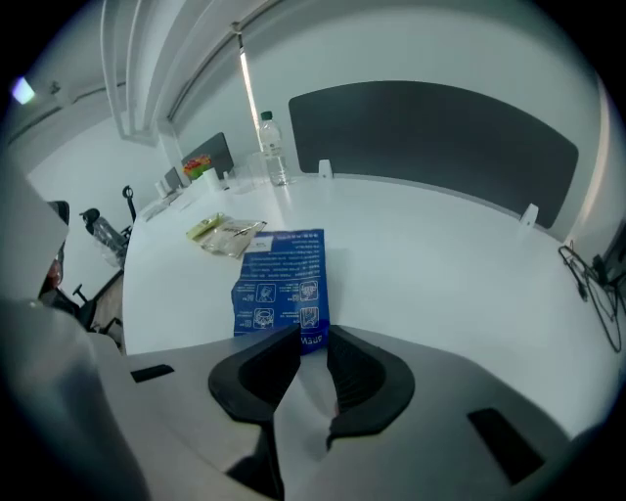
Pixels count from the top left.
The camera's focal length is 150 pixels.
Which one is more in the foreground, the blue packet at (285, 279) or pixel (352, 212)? It's the blue packet at (285, 279).
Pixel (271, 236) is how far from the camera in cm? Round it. Close to 15 cm.
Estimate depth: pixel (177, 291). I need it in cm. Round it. About 16 cm.
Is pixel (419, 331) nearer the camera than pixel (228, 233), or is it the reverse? Pixel (419, 331), by the look of it.
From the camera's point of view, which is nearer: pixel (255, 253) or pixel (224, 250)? Pixel (255, 253).
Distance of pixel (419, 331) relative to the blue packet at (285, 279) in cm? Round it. ~12 cm
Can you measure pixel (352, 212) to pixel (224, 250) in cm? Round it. Straight line: 21 cm.
